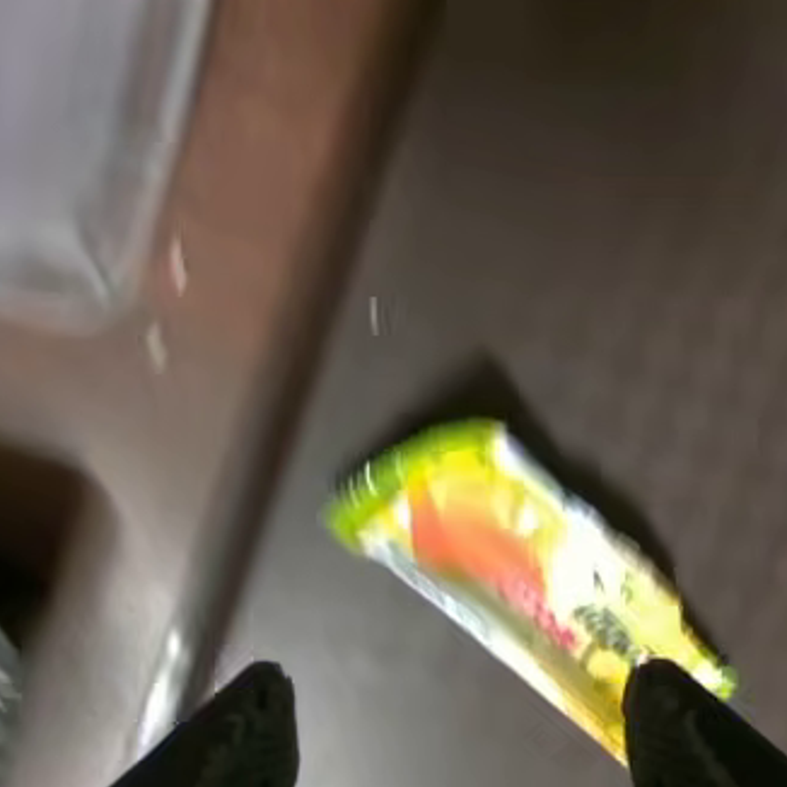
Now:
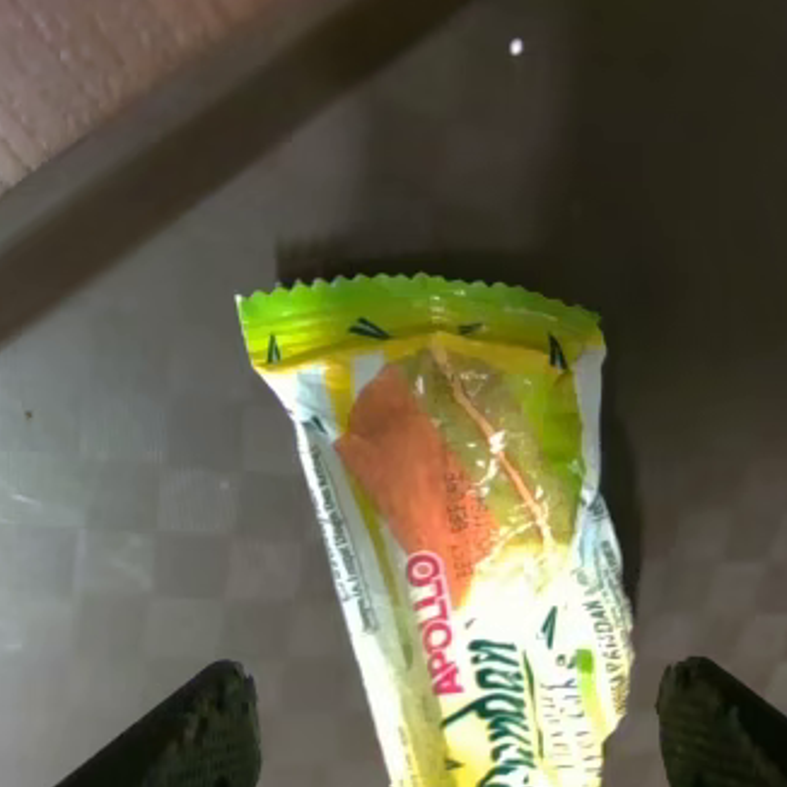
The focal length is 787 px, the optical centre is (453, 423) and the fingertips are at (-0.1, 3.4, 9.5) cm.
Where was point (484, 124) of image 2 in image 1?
[380, 364]
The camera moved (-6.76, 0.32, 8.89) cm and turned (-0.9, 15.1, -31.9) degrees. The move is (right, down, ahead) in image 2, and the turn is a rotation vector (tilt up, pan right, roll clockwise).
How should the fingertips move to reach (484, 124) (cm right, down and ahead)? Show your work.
Match in image 1: (380, 364)
Lens distortion: small
With the camera's turn undone = (380, 364) rotated by (0.9, -15.1, 31.9) degrees = (221, 259)
Shift in x = 221 - 484 = -263 px
Pixels from centre = 221 - 453 = -232 px
Depth = (focal length * move right - pixels from centre * move ahead) / shift = (787 * (-6.76) - (-232) * 8.89) / (-263) = (-5320.12 - (-2062.48)) / (-263) = -3257.64 / (-263) = 12.4 cm
Right of the camera = (x - centre x) * depth / focal length = (484 - 453) * 12.4 / 787 = 0.5 cm
Down from the camera = (y - centre y) * depth / focal length = (124 - 423) * 12.4 / 787 = -4.7 cm
From the fingertips = (right, down, depth) - fingertips = (0.5, -4.7, 12.4) - (-0.1, 3.4, 9.5) = (0.6, -8.1, 2.9) cm
Would the fingertips close on that exact spot? no
